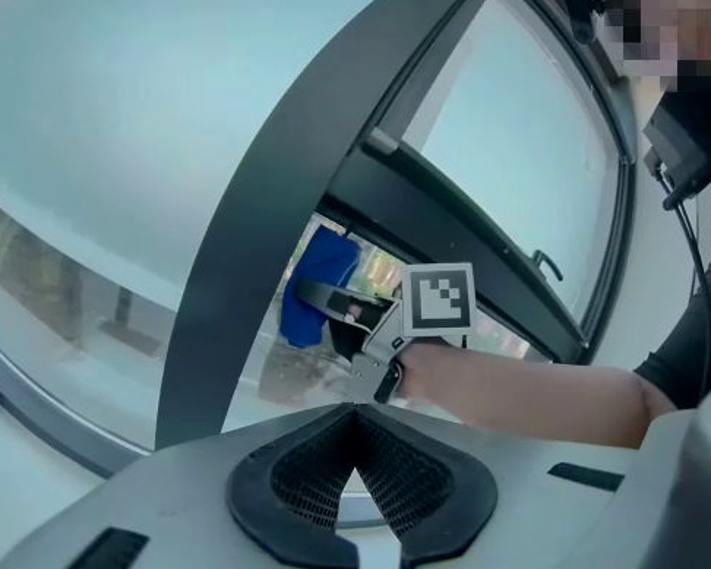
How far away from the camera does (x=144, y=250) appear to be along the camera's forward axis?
233 millimetres

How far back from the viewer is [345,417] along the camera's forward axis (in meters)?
0.09

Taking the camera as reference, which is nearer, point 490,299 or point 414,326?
point 414,326

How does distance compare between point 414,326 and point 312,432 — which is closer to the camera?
point 312,432

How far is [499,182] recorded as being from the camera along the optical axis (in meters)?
0.36

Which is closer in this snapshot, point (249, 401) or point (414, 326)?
point (414, 326)

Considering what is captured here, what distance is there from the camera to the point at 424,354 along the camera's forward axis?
0.653 ft

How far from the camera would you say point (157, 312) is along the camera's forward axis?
0.855ft

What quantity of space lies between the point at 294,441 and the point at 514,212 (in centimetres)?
50.7

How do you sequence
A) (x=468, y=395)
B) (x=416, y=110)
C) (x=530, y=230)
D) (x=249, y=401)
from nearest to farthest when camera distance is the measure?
(x=468, y=395), (x=416, y=110), (x=249, y=401), (x=530, y=230)

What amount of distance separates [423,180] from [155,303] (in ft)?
1.32

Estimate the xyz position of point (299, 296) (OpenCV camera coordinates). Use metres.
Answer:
(-0.065, 0.013, 0.249)

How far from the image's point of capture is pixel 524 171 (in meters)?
0.38

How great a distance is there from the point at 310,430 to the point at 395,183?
25.8 cm

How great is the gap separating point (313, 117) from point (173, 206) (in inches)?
8.55

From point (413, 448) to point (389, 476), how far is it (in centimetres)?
2.5

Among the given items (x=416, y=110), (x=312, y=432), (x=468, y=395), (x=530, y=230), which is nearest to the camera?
(x=312, y=432)

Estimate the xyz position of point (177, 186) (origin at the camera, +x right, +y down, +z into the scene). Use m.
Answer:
(-0.230, -0.132, 0.230)

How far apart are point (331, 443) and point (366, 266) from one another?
297 millimetres

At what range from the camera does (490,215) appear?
370mm

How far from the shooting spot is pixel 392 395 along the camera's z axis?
211 mm

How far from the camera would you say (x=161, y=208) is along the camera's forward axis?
0.753 feet

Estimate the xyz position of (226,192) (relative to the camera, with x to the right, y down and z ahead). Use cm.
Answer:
(-10.5, -7.7, 16.0)
